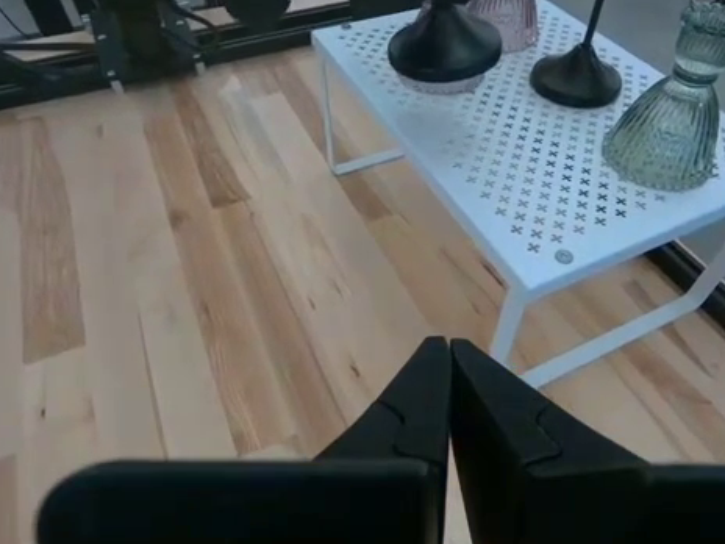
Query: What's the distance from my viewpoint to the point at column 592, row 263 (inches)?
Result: In this image, the depth of the point at column 592, row 263 is roughly 10.6 in.
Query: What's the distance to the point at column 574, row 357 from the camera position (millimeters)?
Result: The distance between the lens and the point at column 574, row 357 is 406 mm.
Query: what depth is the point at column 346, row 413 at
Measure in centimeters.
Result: From where the picture was taken, the point at column 346, row 413 is about 38.5 cm away.
